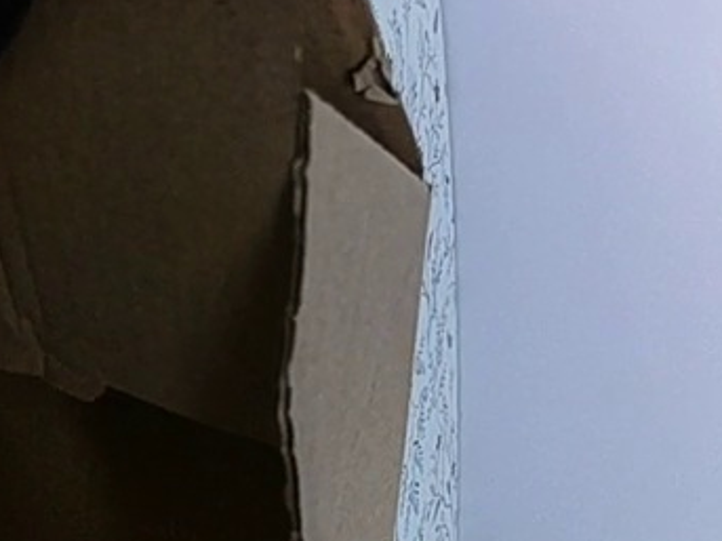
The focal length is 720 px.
* **the spot at pixel 531,476 depth (from camera):** 70.3 centimeters
* **sensor-to-spot at pixel 472,487 distance:** 72.9 centimeters
* **straight-line distance the spot at pixel 472,487 to the spot at pixel 449,28:** 45.7 centimeters
* **line length the spot at pixel 424,358 to the spot at pixel 531,476:** 24.5 centimeters
* **the spot at pixel 407,291 camera distance:** 11.1 centimeters
* **estimated 3D distance, the spot at pixel 504,131 to the spot at pixel 512,177:** 4.1 centimeters
* **the spot at pixel 424,358 distance from viewpoint:** 54.9 centimeters
